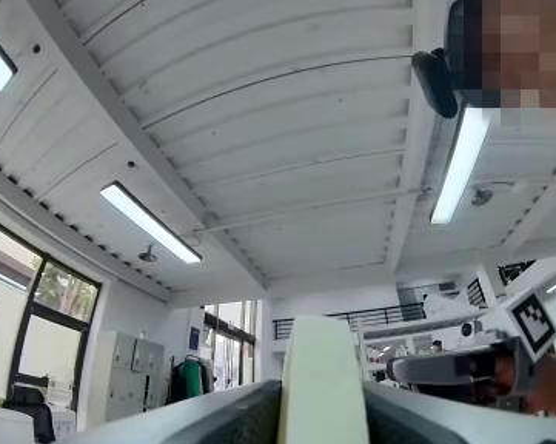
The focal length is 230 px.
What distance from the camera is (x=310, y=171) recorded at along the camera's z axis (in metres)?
2.002

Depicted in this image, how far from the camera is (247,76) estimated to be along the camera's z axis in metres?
1.407

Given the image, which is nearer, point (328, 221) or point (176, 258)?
point (328, 221)

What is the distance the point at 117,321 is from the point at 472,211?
16.365 feet

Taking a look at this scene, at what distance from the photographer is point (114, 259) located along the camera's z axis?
307.2cm

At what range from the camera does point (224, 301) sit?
11.927 feet

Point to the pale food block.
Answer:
[324,401]

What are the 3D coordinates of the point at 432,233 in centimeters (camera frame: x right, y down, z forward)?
(194.2, 8.3, 260.2)

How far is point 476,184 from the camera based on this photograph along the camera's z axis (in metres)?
1.918

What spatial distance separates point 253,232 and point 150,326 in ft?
8.563

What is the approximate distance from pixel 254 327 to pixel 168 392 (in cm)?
329.5

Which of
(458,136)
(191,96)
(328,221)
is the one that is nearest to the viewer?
(458,136)

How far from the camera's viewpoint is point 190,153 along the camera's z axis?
1856 millimetres

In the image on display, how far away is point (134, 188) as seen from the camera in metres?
2.117

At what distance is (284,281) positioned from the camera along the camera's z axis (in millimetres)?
3526

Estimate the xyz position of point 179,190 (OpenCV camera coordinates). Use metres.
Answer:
(-0.842, -0.287, 1.974)

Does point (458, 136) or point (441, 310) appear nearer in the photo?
point (458, 136)

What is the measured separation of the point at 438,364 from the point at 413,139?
1802mm
